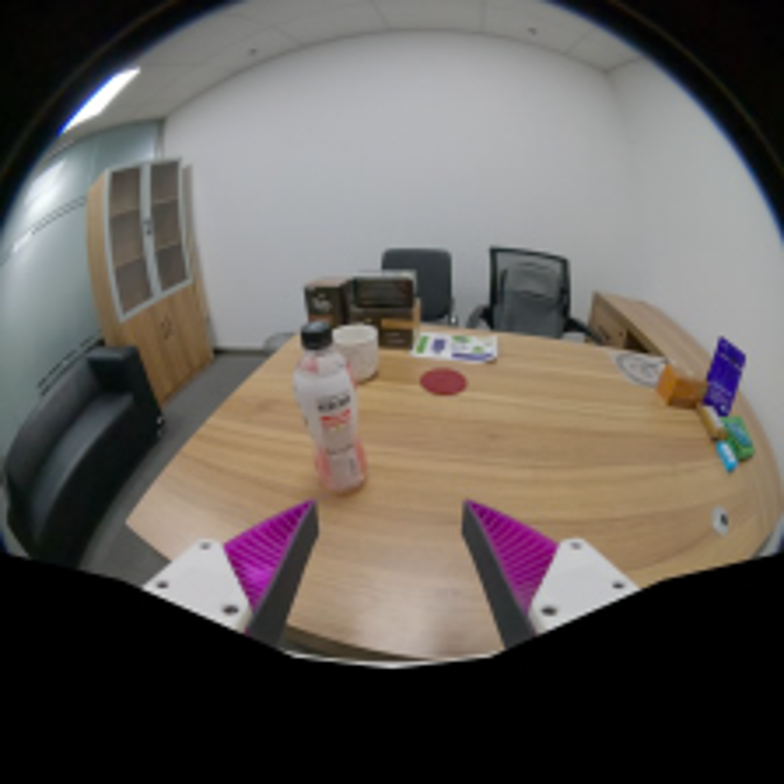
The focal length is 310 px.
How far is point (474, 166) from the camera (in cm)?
136.0
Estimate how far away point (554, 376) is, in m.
0.587
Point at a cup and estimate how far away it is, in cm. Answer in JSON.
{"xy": [358, 344], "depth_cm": 53.4}
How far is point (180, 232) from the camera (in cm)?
169.0
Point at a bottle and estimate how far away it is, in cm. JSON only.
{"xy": [323, 390], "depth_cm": 28.2}
